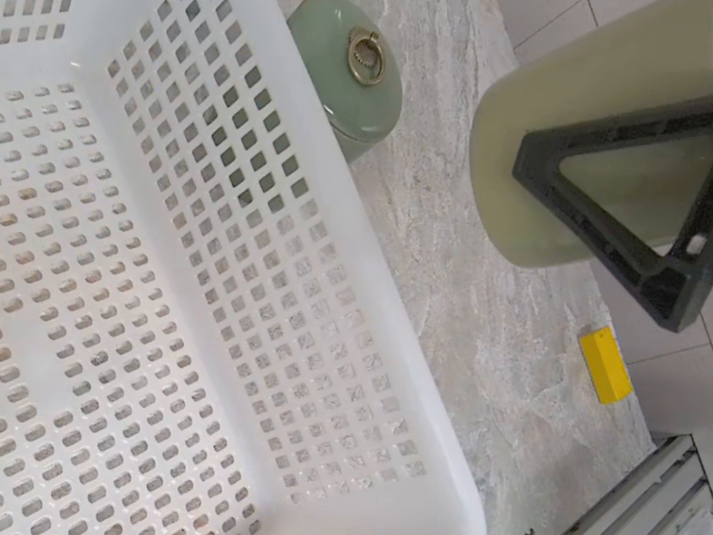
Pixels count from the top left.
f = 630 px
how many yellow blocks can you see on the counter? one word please one
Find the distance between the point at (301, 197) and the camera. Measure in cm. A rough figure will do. 31 centimetres
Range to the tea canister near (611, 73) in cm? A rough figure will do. 27 centimetres
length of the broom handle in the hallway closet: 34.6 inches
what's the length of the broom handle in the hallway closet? the broom handle is 34.6 inches long.
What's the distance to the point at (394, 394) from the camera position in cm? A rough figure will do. 31 centimetres
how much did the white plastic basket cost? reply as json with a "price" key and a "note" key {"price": null, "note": "can't tell the price from a photo"}
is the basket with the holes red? no, it's white
